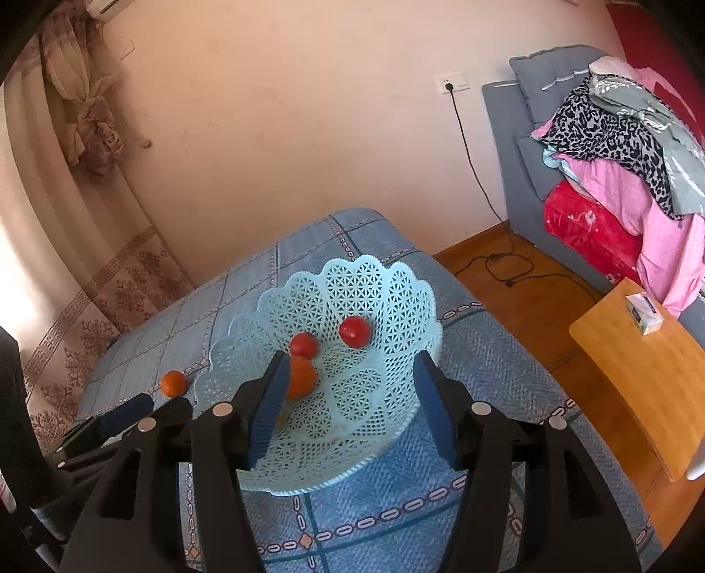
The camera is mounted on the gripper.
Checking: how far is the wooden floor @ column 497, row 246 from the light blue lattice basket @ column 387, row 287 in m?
1.431 m
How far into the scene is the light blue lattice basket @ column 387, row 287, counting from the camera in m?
0.233 m
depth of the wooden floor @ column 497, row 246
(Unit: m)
1.384 m
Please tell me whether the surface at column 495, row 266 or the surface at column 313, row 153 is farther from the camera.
the surface at column 495, row 266
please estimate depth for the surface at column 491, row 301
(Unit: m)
1.124 m
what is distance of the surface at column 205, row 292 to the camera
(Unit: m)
0.520 m
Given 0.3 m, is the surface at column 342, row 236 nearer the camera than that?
nope
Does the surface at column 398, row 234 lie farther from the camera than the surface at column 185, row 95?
nope
